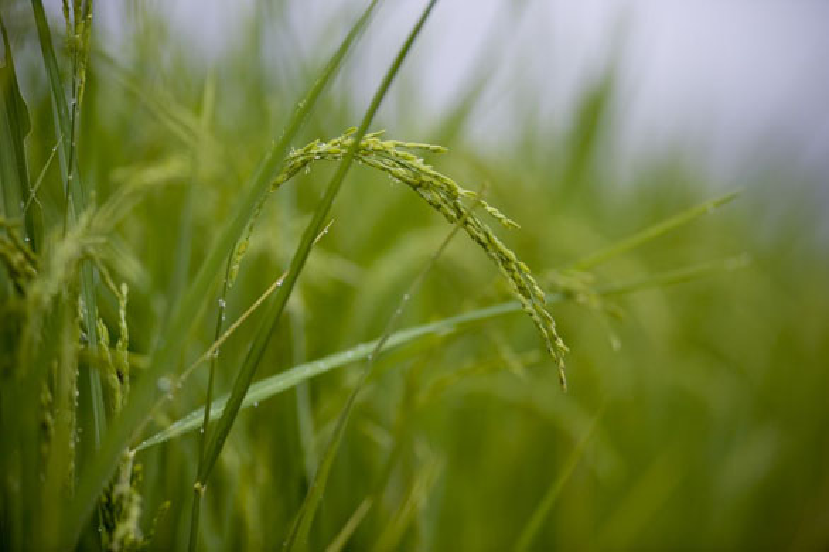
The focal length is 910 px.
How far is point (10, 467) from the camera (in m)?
0.378
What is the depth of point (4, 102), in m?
0.408
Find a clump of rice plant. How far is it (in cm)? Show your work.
Position in the image: (443, 204)
Edges: (313, 142), (565, 346)
Span in the image = √((565 − 313)² + (346 − 142)²) = 324 px
Physical span ≈ 13.4 cm
Depth = focal length × physical span ÷ span in the image = 910 × 13.4 ÷ 324 = 37.6 cm
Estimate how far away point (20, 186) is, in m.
0.409
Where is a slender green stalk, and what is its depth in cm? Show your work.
Position in the image: (419, 336)
Edges: (139, 446), (741, 255)
Span in the image = √((741 − 139)² + (446 − 255)²) = 632 px
Physical span ≈ 33.7 cm
Depth = focal length × physical span ÷ span in the image = 910 × 33.7 ÷ 632 = 48.5 cm
